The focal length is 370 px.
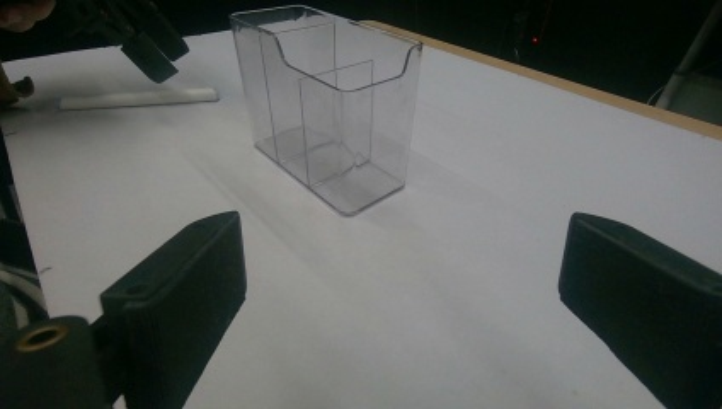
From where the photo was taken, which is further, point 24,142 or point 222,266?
point 24,142

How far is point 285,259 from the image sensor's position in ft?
0.70

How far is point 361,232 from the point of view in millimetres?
235

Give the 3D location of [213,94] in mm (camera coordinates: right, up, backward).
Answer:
(-150, 112, -376)

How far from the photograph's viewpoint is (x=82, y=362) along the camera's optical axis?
4.8 cm

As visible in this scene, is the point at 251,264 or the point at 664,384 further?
the point at 251,264

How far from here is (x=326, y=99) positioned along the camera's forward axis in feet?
0.66

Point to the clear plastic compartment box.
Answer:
(327, 106)

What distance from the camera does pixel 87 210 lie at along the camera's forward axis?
24.2cm

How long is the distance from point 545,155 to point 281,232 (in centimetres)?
23.4

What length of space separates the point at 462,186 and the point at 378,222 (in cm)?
7.8

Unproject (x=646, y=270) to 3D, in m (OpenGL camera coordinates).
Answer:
(0.053, -0.012, -0.068)

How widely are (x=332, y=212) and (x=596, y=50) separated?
2.06 metres

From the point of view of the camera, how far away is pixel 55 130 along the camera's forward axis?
322mm

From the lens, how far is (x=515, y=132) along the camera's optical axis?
350 millimetres

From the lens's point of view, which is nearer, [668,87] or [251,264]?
[251,264]

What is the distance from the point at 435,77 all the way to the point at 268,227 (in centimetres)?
31.9

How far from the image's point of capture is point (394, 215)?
0.25 m
